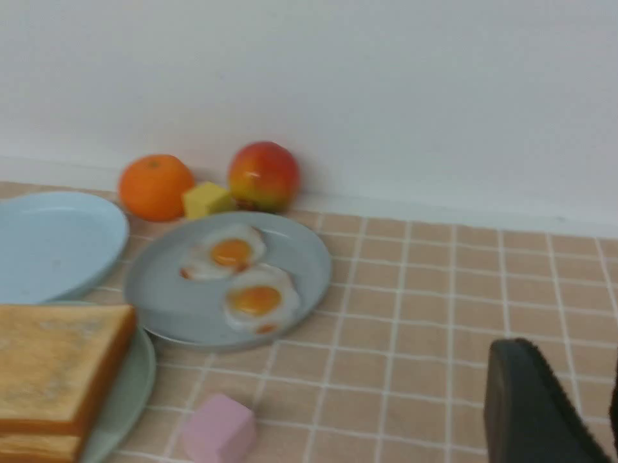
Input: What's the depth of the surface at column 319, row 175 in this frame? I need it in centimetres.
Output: About 65.0 centimeters
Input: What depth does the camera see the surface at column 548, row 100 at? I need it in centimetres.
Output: About 53.4 centimeters
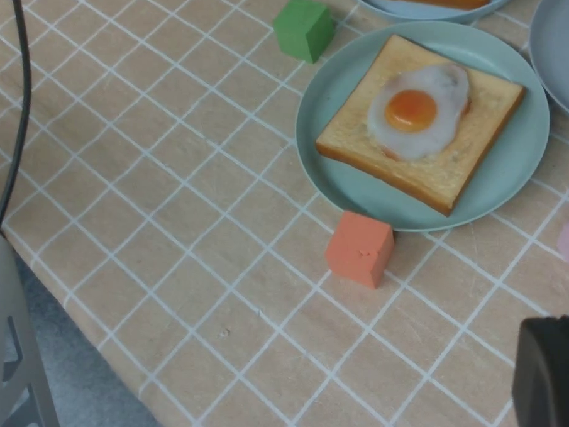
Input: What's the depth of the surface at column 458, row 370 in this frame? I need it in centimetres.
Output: About 35.3 centimeters
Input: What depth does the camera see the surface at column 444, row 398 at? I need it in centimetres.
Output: About 34.8 centimeters
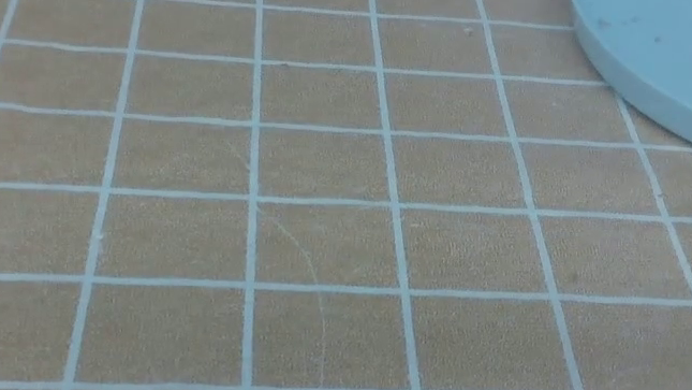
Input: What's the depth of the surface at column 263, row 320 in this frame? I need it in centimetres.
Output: About 27.4 centimeters
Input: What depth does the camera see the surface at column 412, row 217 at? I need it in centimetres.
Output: About 31.5 centimeters
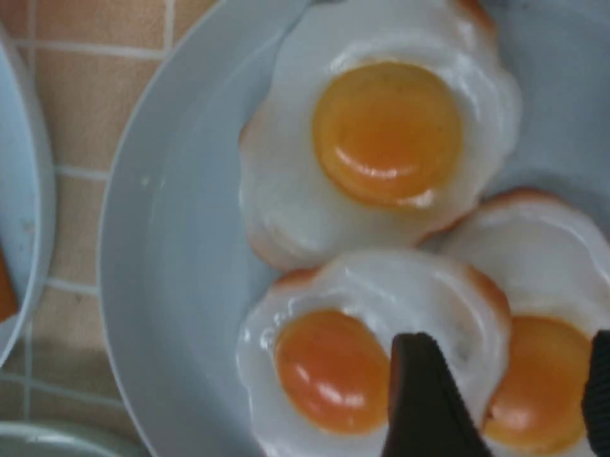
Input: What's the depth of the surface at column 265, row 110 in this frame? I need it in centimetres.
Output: About 16.2 centimeters
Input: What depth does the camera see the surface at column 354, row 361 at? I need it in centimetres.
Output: About 16.2 centimeters
